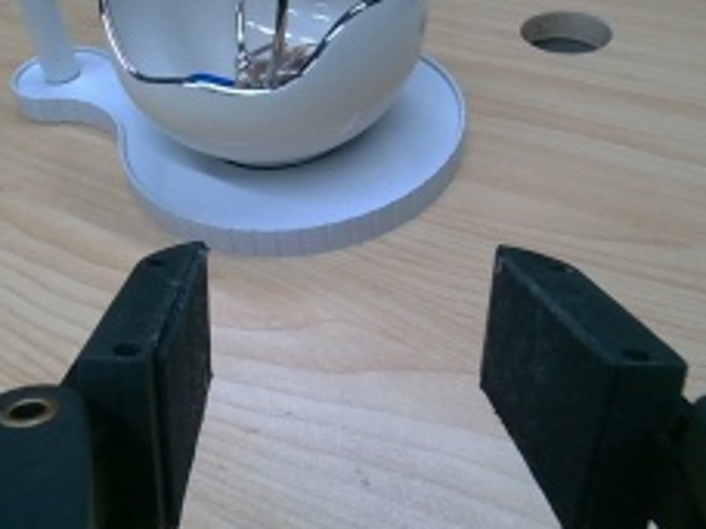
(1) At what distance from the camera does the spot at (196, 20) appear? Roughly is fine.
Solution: The camera sees the spot at (196, 20) at a depth of 33 centimetres.
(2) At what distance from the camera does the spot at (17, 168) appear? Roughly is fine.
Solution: The camera sees the spot at (17, 168) at a depth of 34 centimetres.
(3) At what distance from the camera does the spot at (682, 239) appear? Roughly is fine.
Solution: The camera sees the spot at (682, 239) at a depth of 28 centimetres.
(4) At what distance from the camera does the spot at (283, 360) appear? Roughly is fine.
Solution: The camera sees the spot at (283, 360) at a depth of 25 centimetres.
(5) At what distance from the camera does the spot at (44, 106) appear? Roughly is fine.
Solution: The camera sees the spot at (44, 106) at a depth of 36 centimetres.
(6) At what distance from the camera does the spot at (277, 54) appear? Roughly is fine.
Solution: The camera sees the spot at (277, 54) at a depth of 31 centimetres.
